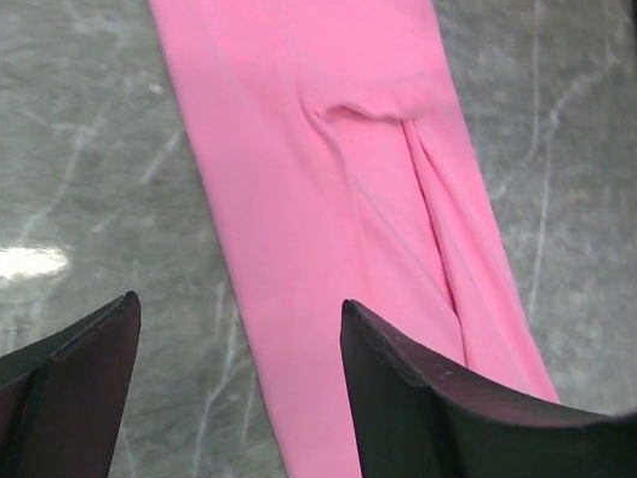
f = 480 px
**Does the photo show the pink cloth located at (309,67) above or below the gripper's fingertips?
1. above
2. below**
1

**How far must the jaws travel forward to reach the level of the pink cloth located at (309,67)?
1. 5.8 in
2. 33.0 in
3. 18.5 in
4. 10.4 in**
4

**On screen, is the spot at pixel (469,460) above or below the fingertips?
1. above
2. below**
2

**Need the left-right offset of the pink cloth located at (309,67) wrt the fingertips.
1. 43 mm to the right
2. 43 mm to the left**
1

